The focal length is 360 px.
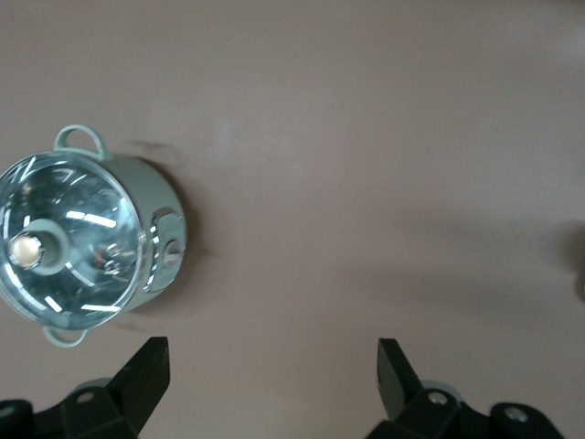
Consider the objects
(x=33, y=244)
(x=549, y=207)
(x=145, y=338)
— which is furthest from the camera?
(x=145, y=338)

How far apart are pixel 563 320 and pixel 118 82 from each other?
77.6 centimetres

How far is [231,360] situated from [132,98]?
464 millimetres

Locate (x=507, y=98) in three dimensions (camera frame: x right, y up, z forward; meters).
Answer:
(0.297, 0.175, 0.491)

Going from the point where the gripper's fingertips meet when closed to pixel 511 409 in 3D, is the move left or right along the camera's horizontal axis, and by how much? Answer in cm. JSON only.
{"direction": "right", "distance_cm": 6.9}

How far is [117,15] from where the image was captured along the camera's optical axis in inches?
22.13

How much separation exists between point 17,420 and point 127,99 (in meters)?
0.577

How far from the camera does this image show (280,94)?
0.537m

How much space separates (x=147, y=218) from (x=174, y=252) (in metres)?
0.066

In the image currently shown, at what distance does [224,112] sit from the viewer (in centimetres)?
55.3

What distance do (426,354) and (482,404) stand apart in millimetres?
115

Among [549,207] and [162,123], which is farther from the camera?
[162,123]

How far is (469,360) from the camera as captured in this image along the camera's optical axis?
1.764ft

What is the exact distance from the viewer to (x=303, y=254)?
22.00 inches

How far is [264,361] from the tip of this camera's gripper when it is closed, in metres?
0.458

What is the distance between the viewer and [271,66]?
1.754ft

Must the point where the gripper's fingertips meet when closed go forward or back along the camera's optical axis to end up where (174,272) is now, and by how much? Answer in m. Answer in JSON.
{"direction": "forward", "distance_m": 0.359}

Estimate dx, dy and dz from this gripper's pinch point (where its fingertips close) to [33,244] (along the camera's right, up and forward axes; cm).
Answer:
(-29.8, 3.7, 24.9)

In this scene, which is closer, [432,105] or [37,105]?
[432,105]

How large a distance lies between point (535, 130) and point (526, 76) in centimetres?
7.5

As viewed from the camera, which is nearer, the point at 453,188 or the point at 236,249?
the point at 453,188

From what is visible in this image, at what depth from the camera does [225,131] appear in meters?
0.556

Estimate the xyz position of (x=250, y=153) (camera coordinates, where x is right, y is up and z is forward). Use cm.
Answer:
(-6.9, 11.0, 55.4)

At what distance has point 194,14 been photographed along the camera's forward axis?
54.4 cm

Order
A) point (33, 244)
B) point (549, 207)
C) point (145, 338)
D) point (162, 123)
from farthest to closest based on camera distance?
point (145, 338)
point (162, 123)
point (549, 207)
point (33, 244)

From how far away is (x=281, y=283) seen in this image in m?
0.570

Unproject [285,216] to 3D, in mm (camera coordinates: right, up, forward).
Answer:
(-15, 11, 557)
